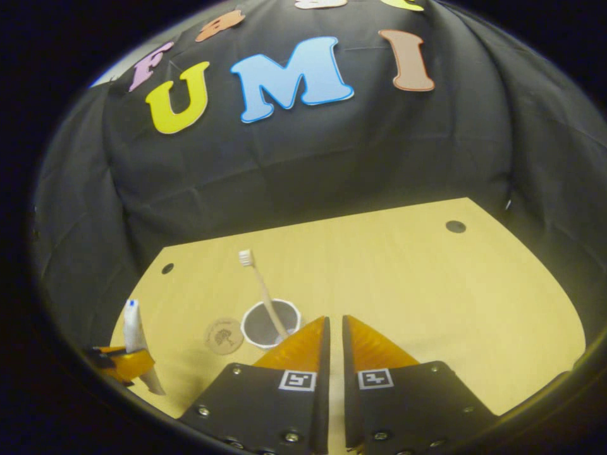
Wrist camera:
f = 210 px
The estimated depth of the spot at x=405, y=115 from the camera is 0.475 m.
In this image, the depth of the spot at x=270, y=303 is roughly 0.233 m.
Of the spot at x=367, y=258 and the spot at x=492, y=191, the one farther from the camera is the spot at x=492, y=191.
